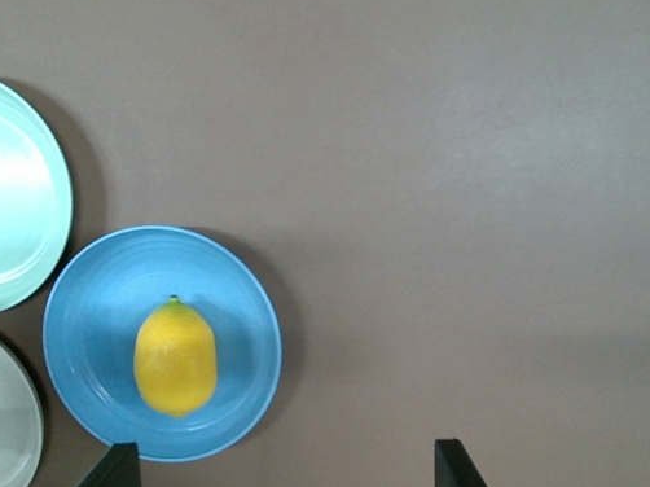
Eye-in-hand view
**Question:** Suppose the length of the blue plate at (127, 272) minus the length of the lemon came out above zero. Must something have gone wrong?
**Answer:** no

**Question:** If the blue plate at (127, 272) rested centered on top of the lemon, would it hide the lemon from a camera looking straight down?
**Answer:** yes

